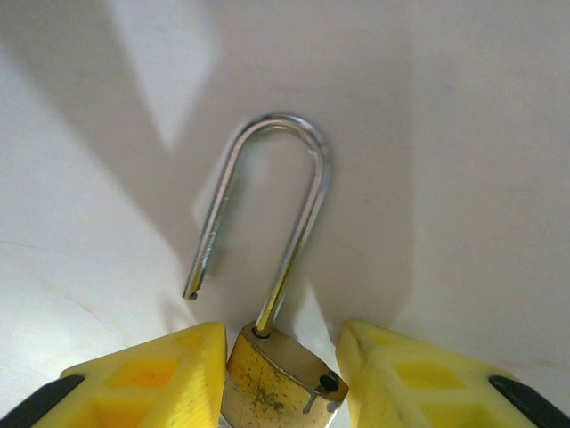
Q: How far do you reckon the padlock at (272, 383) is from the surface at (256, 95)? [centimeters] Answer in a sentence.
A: I'd say 7 centimeters.
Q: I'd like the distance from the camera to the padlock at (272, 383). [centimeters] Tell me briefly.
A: 8 centimeters.
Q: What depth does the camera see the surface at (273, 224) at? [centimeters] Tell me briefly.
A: Depth: 9 centimeters.
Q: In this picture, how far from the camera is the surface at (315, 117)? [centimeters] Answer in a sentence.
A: That's 8 centimeters.
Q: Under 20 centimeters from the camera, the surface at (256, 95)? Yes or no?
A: yes
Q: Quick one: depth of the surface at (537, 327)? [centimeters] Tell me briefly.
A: Roughly 8 centimeters from the viewpoint.
